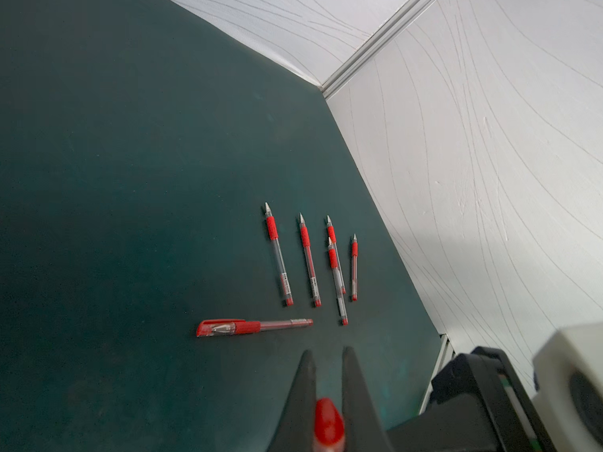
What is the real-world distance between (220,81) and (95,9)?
15.6 centimetres

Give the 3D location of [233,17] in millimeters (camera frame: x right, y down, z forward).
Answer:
(-124, -365, 500)

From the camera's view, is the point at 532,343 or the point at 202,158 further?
the point at 532,343

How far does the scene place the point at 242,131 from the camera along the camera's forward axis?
0.418 metres

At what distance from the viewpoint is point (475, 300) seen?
61.2 centimetres

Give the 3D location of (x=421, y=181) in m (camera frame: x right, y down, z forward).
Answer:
(0.314, -0.109, 0.666)

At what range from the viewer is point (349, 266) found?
1.561ft

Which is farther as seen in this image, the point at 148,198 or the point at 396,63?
the point at 396,63

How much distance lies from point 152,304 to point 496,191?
0.669m

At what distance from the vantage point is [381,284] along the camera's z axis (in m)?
0.530

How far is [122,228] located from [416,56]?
73.0 centimetres

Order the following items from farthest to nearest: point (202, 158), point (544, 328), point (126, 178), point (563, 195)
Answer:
point (544, 328) > point (563, 195) > point (202, 158) > point (126, 178)

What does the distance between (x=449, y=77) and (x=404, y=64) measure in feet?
0.406

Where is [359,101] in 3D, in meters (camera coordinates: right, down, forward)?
(0.170, -0.342, 0.756)

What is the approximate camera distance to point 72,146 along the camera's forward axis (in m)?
0.242

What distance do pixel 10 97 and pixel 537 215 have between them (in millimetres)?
790

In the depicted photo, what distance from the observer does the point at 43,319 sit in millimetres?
188

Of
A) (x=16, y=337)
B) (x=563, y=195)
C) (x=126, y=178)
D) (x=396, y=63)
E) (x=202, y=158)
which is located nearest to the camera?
(x=16, y=337)

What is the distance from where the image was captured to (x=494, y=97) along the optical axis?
0.554m

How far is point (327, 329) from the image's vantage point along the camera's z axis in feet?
1.213

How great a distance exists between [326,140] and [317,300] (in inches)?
15.61

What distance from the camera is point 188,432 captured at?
21.6 centimetres

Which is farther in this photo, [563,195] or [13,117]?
[563,195]
